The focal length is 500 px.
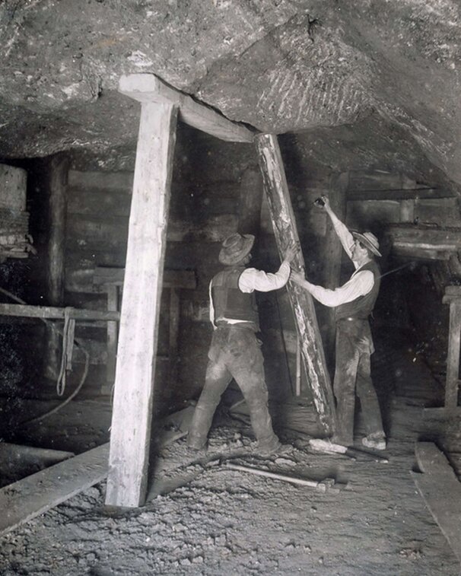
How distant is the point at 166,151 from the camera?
143 inches

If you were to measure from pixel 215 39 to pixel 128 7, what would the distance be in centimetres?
60

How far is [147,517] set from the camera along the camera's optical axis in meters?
3.54

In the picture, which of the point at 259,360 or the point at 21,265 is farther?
the point at 21,265

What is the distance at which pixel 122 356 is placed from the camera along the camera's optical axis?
3604 mm

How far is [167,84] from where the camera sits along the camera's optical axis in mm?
3688

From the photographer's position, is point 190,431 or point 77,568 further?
point 190,431

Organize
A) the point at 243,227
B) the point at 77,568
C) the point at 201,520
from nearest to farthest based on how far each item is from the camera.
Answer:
1. the point at 77,568
2. the point at 201,520
3. the point at 243,227

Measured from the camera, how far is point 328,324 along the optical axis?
7023 millimetres

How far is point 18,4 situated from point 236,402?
4913 millimetres

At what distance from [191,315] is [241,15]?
4567 millimetres

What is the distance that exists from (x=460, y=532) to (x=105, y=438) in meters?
3.51

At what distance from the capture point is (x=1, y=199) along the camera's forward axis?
5.47 metres

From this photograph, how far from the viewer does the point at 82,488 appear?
3957mm

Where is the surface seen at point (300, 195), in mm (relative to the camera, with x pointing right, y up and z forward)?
(972, 1285, 6992)

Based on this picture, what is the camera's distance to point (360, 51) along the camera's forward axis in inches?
144

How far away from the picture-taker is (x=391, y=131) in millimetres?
5266

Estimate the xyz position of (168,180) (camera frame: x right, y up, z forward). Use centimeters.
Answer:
(-45, 78, 365)

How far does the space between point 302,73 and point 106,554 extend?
3787 mm

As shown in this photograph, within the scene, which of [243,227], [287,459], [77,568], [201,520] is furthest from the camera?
[243,227]

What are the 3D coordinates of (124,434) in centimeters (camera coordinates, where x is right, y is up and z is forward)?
(-77, -106, 363)

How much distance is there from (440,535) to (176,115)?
11.7 ft

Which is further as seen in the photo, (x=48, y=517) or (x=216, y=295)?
(x=216, y=295)
